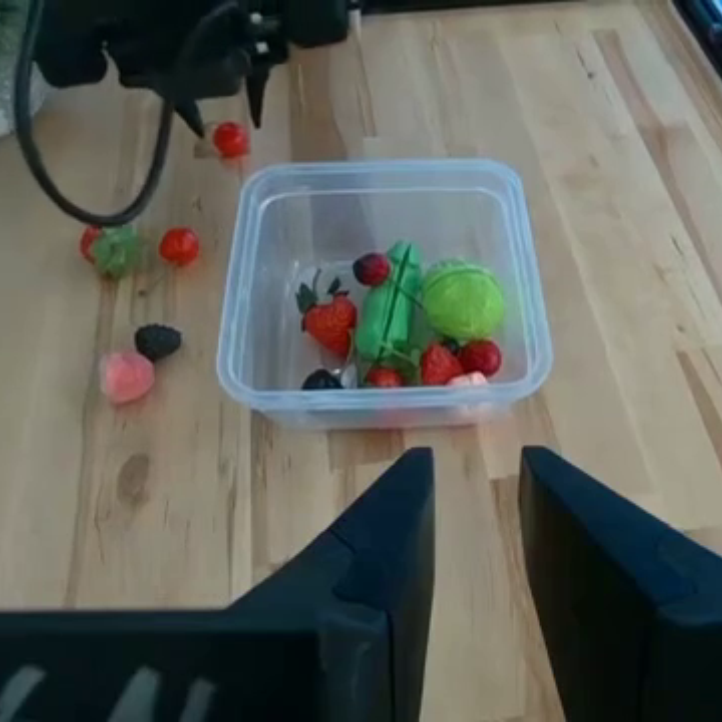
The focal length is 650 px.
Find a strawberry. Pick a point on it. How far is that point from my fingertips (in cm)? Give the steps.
Where the fingertips would meet: at (486, 474), depth ≈ 10.9 cm
Strawberry: at (327, 321), depth ≈ 38.8 cm
Ahead = object depth − fingertip depth = 38.8 − 10.9 = 27.9 cm
Right of the fingertips ≈ -6.8 cm
Down from the fingertips ≈ -4.4 cm
Distance = √(ahead² + right² + down²) = √(27.9² + (-6.8)² + (-4.4)²) = 29.1 cm
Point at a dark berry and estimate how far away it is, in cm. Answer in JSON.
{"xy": [159, 339], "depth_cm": 39.1}
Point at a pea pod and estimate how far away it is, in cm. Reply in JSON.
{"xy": [382, 337], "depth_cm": 37.6}
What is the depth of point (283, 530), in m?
0.35
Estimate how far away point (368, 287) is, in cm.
43.2
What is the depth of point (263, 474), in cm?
36.5
